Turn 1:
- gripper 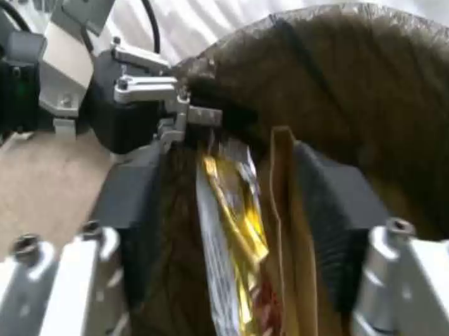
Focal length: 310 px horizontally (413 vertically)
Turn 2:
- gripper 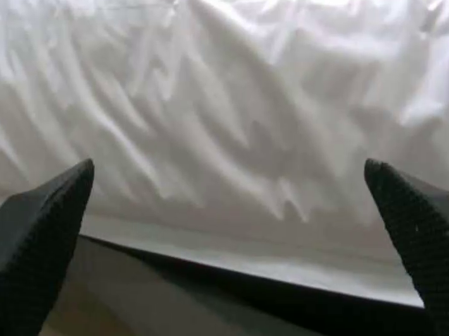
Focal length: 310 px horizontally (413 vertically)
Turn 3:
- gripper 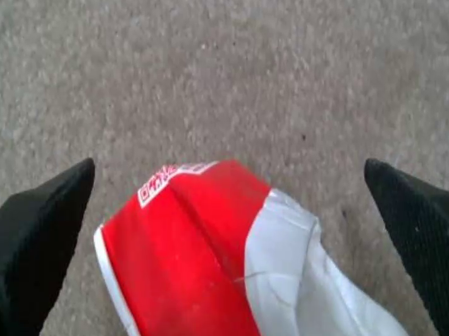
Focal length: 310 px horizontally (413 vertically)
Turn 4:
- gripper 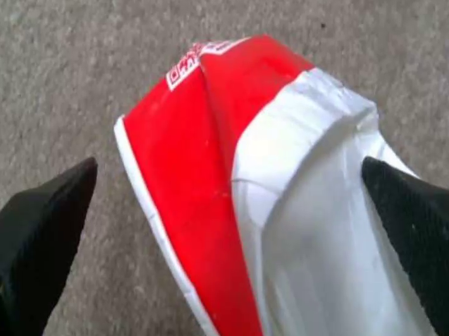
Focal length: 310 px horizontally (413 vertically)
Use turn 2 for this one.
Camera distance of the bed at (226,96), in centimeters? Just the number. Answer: 36.5
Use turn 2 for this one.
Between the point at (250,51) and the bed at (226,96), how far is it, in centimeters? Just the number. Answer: 4.7
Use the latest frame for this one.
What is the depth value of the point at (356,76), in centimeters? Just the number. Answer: 16.9
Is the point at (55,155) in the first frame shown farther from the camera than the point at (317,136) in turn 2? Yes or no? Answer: yes
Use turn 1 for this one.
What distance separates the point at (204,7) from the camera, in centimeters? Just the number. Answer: 52.2
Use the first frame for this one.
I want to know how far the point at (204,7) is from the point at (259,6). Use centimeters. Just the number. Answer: 11.2
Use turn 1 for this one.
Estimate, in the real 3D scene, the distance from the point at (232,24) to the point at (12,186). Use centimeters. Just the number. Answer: 94.0
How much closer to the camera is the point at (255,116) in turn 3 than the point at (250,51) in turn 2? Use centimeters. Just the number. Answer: 17.2
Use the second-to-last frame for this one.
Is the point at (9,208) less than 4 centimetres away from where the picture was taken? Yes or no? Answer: no
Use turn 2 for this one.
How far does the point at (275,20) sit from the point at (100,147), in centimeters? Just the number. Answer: 26.5
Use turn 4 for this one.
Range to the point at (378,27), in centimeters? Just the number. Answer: 17.2
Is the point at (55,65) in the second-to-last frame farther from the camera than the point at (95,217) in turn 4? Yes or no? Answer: yes
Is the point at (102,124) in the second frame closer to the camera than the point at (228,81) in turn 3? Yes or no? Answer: no
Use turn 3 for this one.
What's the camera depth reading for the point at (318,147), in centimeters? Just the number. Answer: 18.0
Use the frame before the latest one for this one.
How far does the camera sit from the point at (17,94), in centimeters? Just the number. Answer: 19.2
